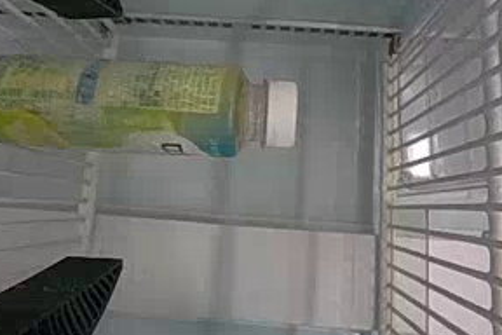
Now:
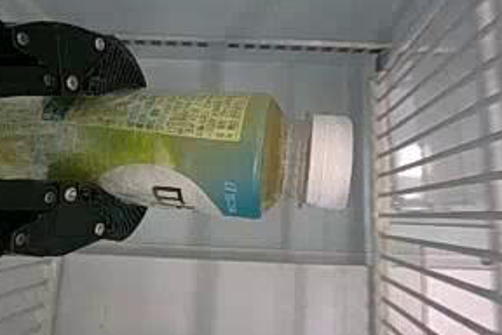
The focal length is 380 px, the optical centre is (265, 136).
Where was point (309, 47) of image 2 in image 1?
[326, 30]
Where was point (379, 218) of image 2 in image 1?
[387, 192]
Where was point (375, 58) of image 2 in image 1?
[389, 42]
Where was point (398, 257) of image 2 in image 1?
[403, 224]
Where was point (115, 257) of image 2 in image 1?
[141, 219]
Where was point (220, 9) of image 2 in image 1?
out of view
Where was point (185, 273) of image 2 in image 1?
[206, 235]
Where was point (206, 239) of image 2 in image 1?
[225, 206]
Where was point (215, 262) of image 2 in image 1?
[231, 226]
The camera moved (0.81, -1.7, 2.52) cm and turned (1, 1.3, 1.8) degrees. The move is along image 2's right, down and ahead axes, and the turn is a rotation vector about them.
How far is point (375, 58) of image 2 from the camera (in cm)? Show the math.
Match in image 1: (389, 42)
Lens distortion: small
Corrected for the turn = (389, 42) rotated by (-1, -1.3, -1.8) degrees = (376, 46)
Shift in y = 46 - 58 = -12 px
Pixels from centre = 46 - 136 = -90 px
Depth = (focal length × move down - pixels from centre × move ahead) / shift = (380 × (-1.7) - (-90) × 2.52) / (-12) = (-646 - (-226.8)) / (-12) = -419.2 / (-12) = 34.9 cm
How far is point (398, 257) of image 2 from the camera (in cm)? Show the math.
Match in image 1: (403, 224)
Lens distortion: small
Corrected for the turn = (403, 224) rotated by (-1, -1.3, -1.8) degrees = (397, 226)
Shift in y = 226 - 257 = -31 px
Pixels from centre = 226 - 136 = 90 px
Depth = (focal length × move down - pixels from centre × move ahead) / shift = (380 × (-1.7) - 90 × 2.52) / (-31) = (-646 - 226.8) / (-31) = -872.8 / (-31) = 28.2 cm
